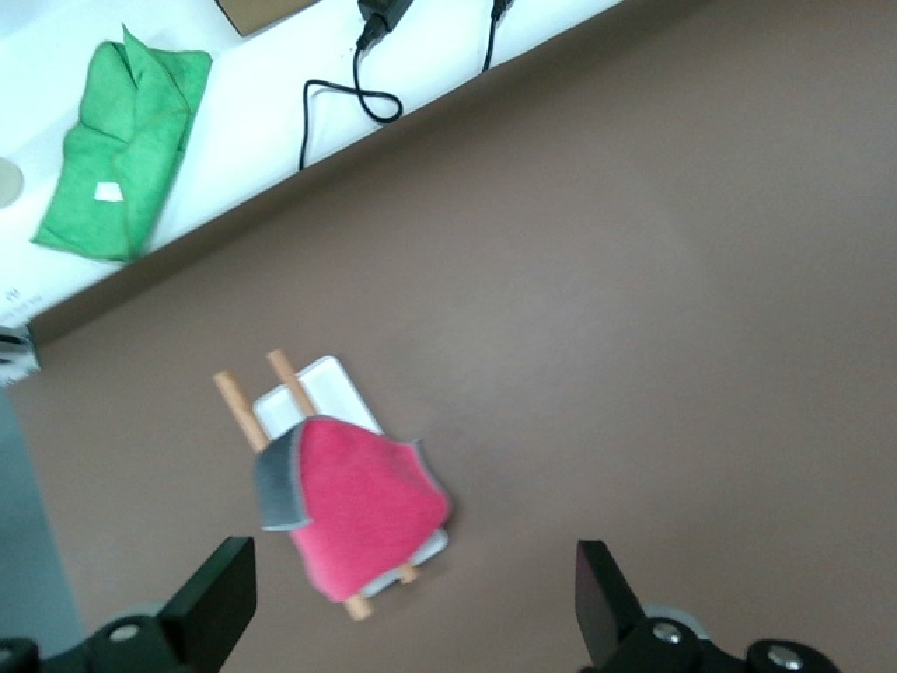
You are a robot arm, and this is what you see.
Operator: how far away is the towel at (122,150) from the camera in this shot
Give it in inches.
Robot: That's 25 inches.
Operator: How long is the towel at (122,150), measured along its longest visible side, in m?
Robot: 0.26 metres, roughly.
